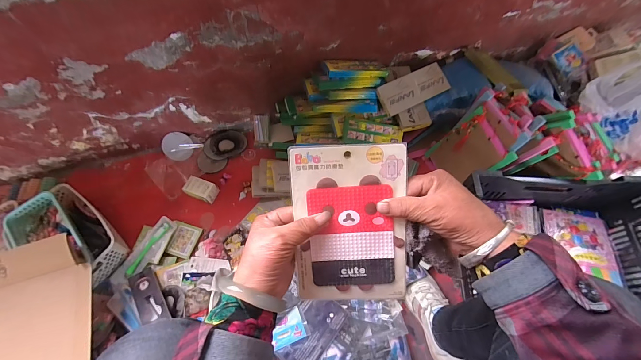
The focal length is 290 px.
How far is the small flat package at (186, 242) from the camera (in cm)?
82.3
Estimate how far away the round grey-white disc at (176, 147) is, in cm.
93.9
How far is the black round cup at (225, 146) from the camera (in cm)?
95.7
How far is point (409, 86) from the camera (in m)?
0.84
